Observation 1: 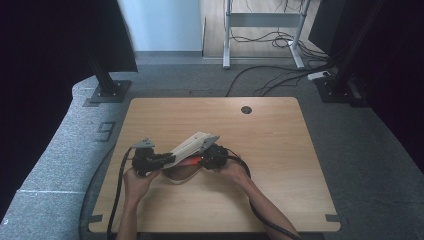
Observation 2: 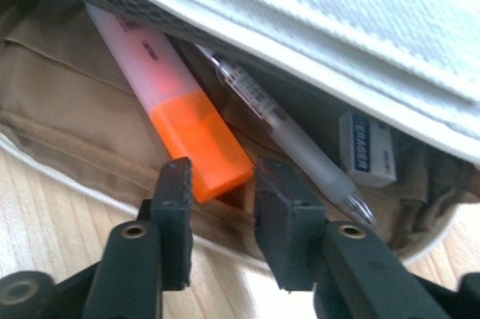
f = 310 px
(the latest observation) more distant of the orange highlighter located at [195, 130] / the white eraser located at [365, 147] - the white eraser
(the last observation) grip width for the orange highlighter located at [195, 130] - 22 millimeters
